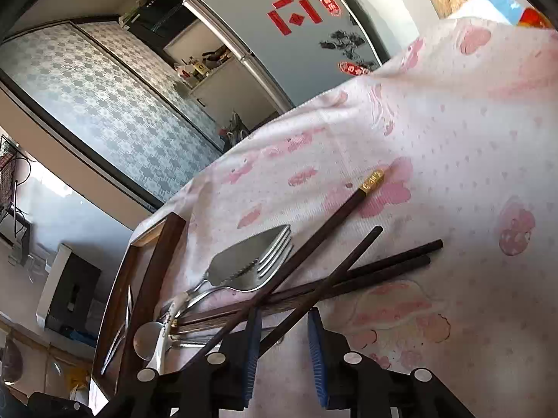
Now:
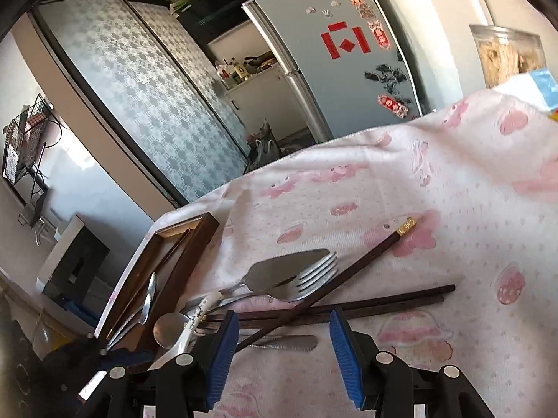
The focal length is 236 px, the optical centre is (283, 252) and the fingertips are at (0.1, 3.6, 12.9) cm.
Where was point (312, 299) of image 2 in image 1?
[272, 284]
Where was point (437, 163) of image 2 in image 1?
[394, 102]
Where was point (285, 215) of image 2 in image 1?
[244, 198]
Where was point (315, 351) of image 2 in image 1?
[282, 345]
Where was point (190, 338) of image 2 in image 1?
[164, 346]
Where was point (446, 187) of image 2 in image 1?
[411, 126]
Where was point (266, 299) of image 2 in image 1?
[229, 292]
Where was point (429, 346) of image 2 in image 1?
[419, 325]
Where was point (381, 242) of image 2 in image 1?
[343, 204]
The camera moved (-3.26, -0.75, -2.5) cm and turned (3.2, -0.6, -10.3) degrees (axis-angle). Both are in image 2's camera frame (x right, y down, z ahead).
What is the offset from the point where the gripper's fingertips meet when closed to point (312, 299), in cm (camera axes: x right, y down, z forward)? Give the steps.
Match in image 1: (272, 284)
Lens distortion: small
With the camera's turn undone = (272, 284) rotated by (-3.2, 0.6, 10.3) degrees = (268, 295)
Shift in x = 268 - 312 = -44 px
Pixels from centre = 268 - 283 = -15 px
Depth = (focal length × move right - pixels from centre × move ahead) / shift = (236 × (-3.26) - (-15) × (-2.5)) / (-44) = (-769.36 - 37.5) / (-44) = -806.86 / (-44) = 18.3 cm
Right of the camera = (x - centre x) × depth / focal length = (312 - 283) × 18.3 / 236 = 2.2 cm
Down from the camera = (y - centre y) × depth / focal length = (299 - 252) × 18.3 / 236 = 3.6 cm
From the fingertips = (right, down, depth) - fingertips = (2.2, 3.6, 18.3) - (0.1, 3.6, 12.9) = (2.1, 0.0, 5.4) cm
Between the fingers? no
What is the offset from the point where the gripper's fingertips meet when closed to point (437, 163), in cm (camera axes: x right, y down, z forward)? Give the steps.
Match in image 1: (394, 102)
Lens distortion: too large to triangulate
Depth by eye ≈ 15.7 cm
Right of the camera ≈ 12.9 cm
Down from the camera ≈ -7.5 cm
From the fingertips = (right, down, depth) - fingertips = (12.9, -7.5, 15.7) - (0.1, 3.6, 12.9) = (12.8, -11.1, 2.8) cm
Between the fingers? no
